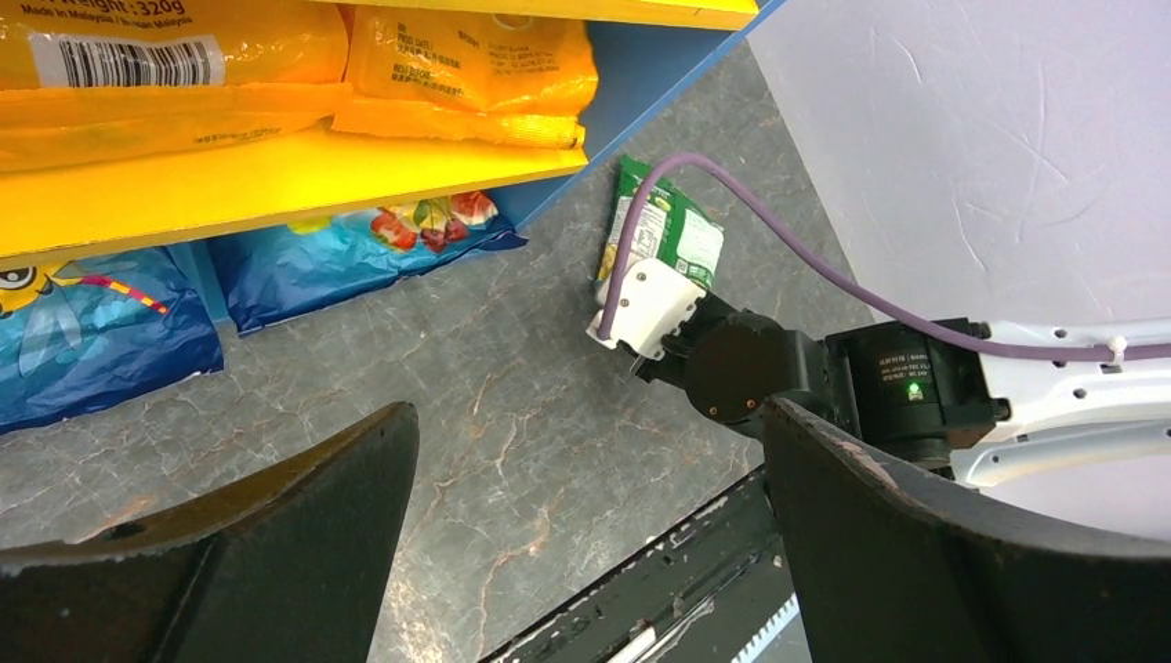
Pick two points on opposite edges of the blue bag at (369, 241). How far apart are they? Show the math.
True size ≈ 17.8 cm
Opposite edges: (223, 288), (490, 203)
Size in the image = √((490 - 223)² + (288 - 203)²) = 280 px
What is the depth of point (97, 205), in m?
0.205
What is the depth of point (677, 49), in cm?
29.6
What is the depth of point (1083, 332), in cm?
32.2
